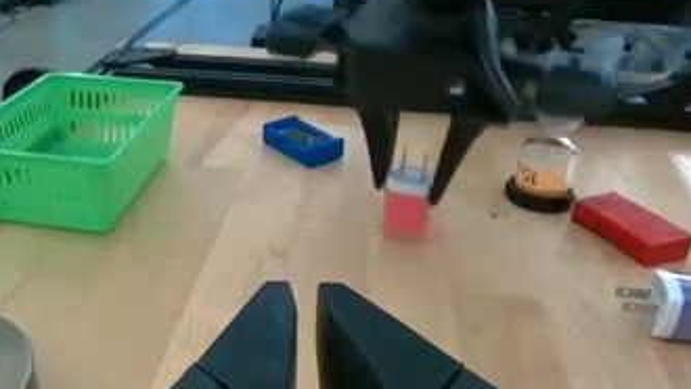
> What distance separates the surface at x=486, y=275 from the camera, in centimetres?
Approximately 40.9 centimetres
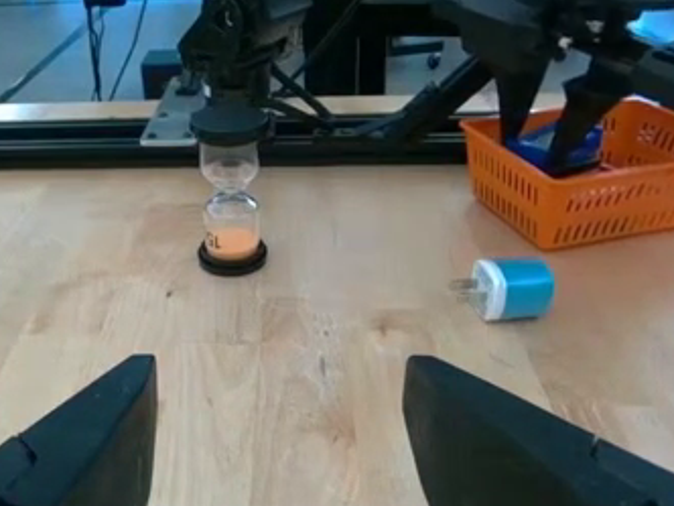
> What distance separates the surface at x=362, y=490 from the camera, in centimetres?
Approximately 27.9 centimetres
